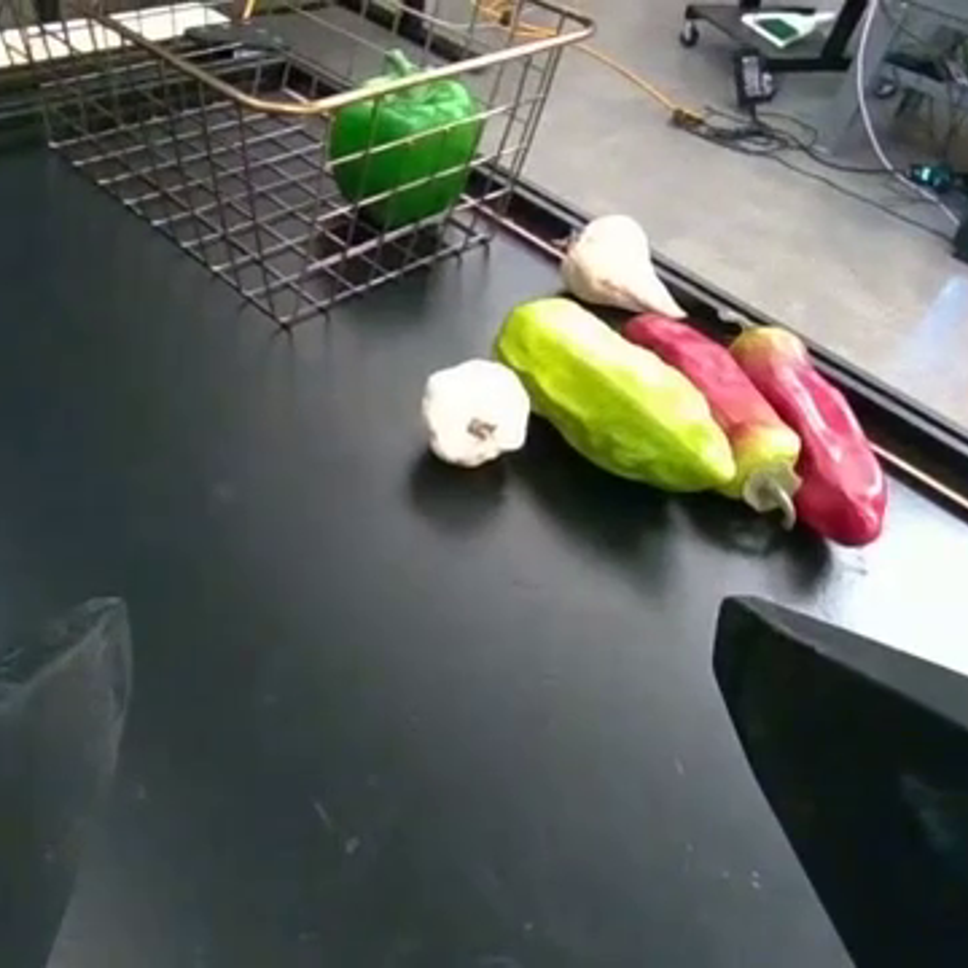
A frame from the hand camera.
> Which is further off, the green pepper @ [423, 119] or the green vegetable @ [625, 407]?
The green pepper.
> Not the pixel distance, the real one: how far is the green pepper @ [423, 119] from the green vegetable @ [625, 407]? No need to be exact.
0.20 meters.
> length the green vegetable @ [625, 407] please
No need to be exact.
0.12 meters.
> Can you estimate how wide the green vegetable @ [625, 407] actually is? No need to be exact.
0.05 meters.
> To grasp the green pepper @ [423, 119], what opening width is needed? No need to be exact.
0.08 meters.
